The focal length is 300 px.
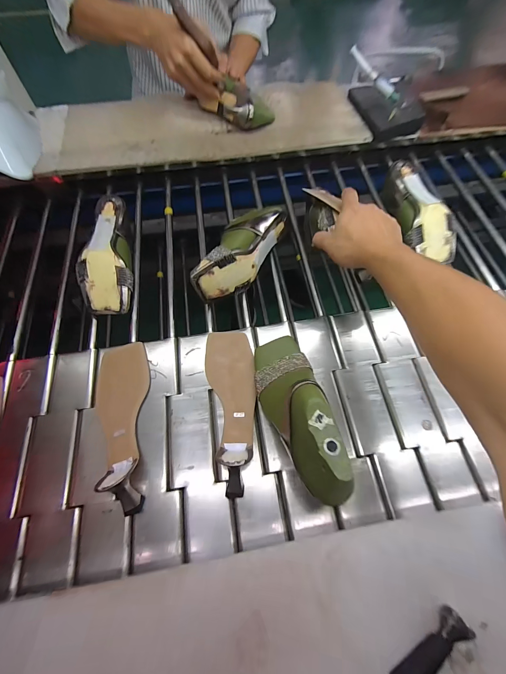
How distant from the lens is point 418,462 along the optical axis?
16.06 inches

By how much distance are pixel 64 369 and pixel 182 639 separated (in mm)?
375

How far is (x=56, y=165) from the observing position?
61.3cm

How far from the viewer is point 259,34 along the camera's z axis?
812 millimetres

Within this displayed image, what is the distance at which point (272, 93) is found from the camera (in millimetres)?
731

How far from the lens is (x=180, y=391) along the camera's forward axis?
454 millimetres

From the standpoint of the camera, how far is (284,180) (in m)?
0.68

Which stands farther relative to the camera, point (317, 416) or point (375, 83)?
point (375, 83)

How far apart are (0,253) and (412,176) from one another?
0.81 metres

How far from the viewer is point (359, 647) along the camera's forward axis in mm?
278

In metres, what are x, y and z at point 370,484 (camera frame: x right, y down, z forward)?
(0.155, 0.195, 0.399)

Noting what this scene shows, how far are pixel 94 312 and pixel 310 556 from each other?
0.47m

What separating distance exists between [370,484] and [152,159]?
27.99 inches

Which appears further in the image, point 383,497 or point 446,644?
point 383,497

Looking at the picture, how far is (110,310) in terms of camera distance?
0.51 m

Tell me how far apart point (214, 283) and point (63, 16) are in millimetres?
646

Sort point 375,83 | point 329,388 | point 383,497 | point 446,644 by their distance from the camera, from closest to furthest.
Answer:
point 446,644
point 383,497
point 329,388
point 375,83

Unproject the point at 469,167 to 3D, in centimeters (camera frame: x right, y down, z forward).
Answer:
(50.5, -39.6, 70.4)

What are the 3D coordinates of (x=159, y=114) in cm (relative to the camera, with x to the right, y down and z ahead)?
(-21.4, -51.0, 69.2)

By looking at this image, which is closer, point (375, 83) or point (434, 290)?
point (434, 290)

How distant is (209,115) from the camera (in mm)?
708

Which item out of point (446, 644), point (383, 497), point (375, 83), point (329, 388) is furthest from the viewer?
point (375, 83)

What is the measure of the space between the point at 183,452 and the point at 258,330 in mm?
218
